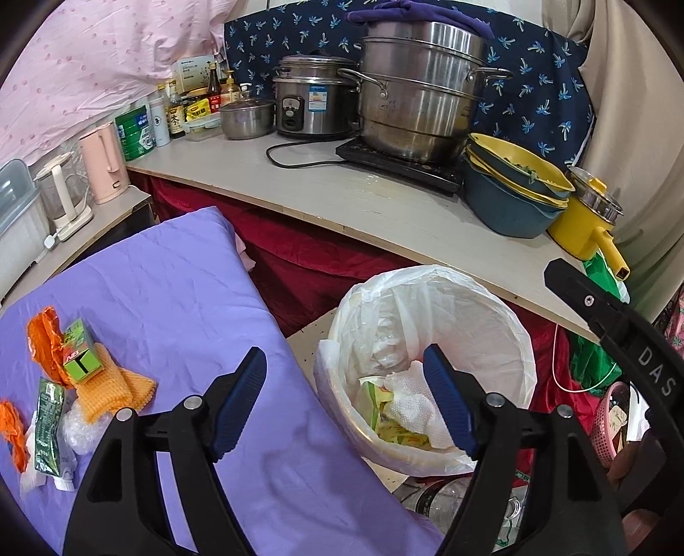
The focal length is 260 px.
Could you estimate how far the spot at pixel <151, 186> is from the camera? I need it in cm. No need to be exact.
64 cm

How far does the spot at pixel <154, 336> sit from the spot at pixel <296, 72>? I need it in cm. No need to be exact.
70 cm

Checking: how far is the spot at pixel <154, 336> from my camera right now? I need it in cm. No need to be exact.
26 cm

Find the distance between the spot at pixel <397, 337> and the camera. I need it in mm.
402 mm

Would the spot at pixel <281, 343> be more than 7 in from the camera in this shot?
yes

